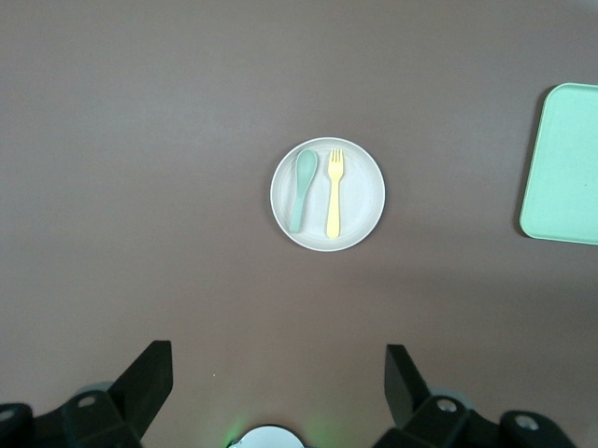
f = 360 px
> What's the range from the camera to the fork? Tell me briefly.
The fork is at a depth of 64.6 centimeters.
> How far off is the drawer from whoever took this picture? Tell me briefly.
I can't tell, because I don't see any drawer.
> What depth would a depth sensor at the camera report for the spoon? Answer in a sentence.
In this image, the depth of the spoon is roughly 64.4 centimeters.
> Now find how far the plate at 363,182 is from the spot at 510,346. Answer in a sentence.
The spot at 510,346 and the plate at 363,182 are 42.7 centimeters apart.
